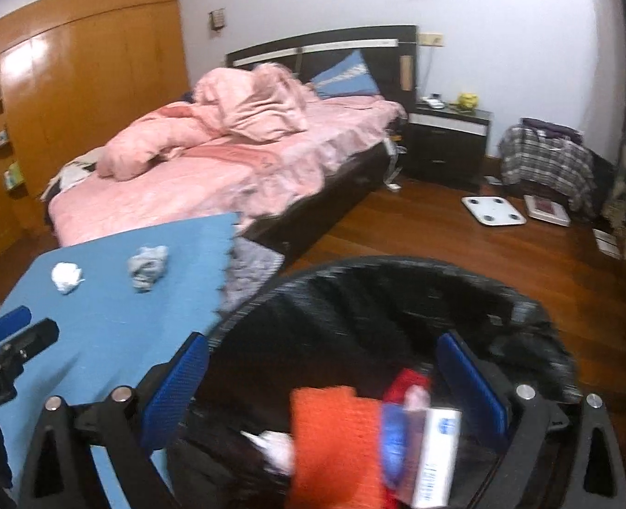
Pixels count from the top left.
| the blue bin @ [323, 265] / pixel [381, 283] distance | not in the image |
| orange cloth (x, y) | [336, 450] |
